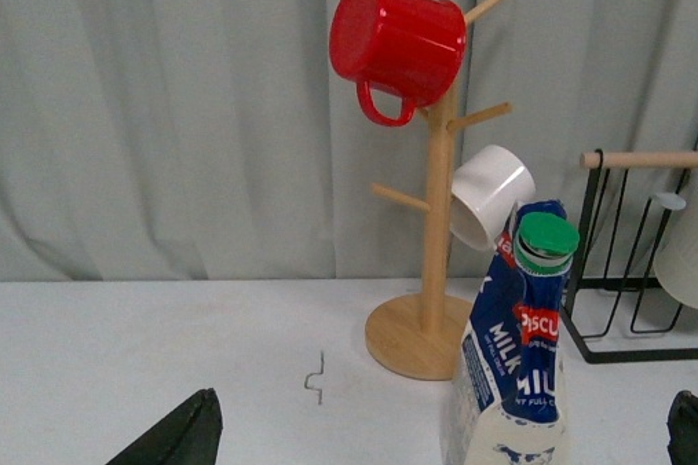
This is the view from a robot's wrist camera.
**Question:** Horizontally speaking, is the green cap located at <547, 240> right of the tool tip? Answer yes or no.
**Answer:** Yes

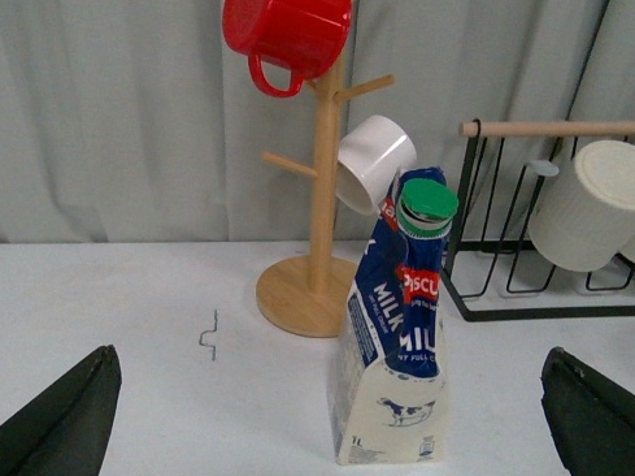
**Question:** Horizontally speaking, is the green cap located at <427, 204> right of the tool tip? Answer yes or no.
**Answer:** Yes

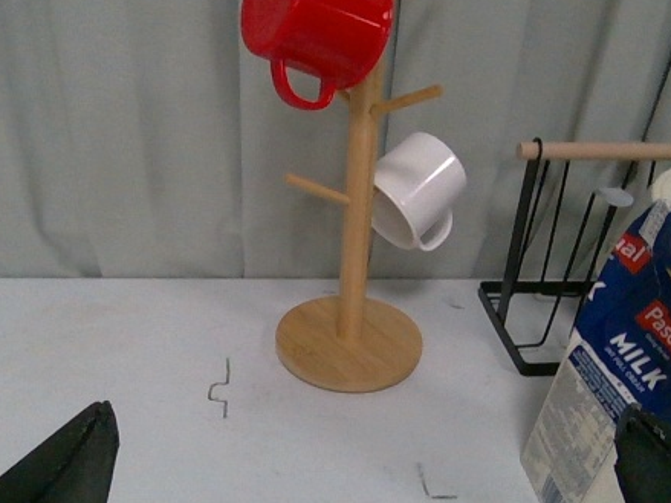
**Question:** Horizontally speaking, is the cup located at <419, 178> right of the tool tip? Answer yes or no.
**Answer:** Yes

